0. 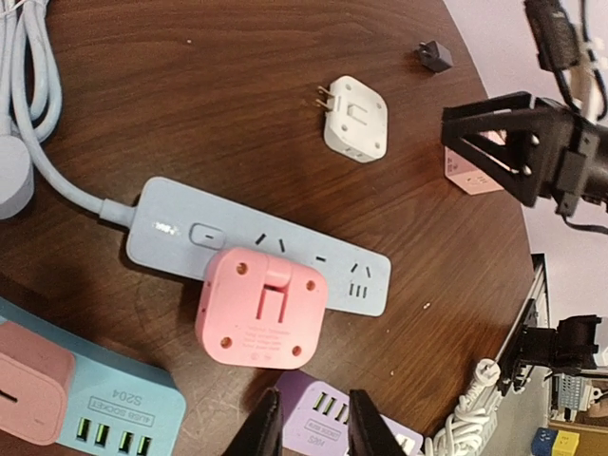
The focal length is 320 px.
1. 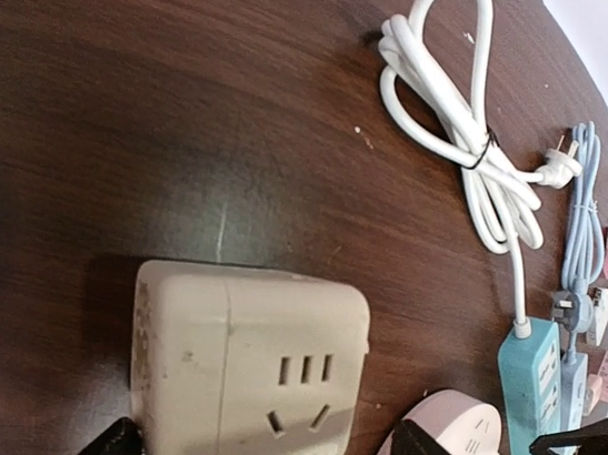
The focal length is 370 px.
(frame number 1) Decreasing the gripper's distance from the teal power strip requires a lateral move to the right.
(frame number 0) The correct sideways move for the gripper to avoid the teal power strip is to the right.
